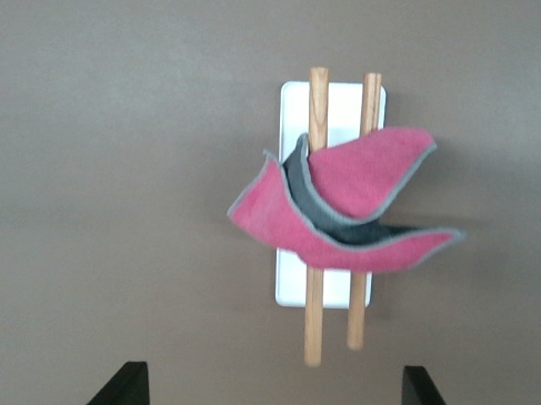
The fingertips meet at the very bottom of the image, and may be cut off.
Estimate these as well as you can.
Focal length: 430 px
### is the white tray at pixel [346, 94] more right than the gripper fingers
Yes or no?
Yes.

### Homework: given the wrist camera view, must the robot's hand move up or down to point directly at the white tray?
Up.

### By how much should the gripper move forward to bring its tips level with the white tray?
28.9 centimetres.

